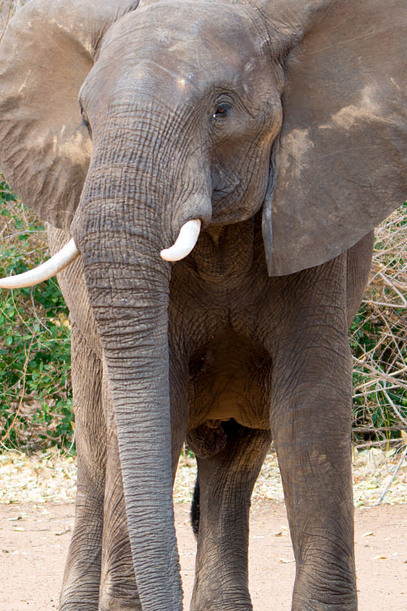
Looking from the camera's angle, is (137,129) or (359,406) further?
(359,406)

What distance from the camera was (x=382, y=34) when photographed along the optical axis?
325 inches

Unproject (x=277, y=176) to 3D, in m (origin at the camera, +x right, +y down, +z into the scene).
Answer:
(0.24, -0.42, 7.85)

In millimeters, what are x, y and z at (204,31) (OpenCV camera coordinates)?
(2, -844, 7482)

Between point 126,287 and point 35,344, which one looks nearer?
point 126,287

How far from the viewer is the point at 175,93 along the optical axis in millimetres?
7169

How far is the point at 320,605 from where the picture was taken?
26.8 ft

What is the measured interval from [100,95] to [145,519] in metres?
1.28

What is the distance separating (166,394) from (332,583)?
3.68ft

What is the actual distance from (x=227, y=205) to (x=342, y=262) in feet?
3.66

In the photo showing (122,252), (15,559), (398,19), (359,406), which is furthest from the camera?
(359,406)

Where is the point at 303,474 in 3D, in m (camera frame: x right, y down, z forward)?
(0.34, 0.57, 8.21)

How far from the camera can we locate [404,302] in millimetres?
17576

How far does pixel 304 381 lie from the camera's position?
8.20m

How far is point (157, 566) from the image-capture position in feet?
23.4

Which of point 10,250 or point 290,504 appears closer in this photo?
point 290,504

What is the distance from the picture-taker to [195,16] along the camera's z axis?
24.8ft

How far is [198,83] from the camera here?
23.8ft

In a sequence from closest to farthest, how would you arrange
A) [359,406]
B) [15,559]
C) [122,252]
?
[122,252]
[15,559]
[359,406]

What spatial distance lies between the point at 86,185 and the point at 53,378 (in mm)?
12886

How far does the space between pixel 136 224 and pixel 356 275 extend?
2729 mm

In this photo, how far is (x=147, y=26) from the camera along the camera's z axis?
24.6ft

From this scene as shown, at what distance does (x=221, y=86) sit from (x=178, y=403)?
138 centimetres
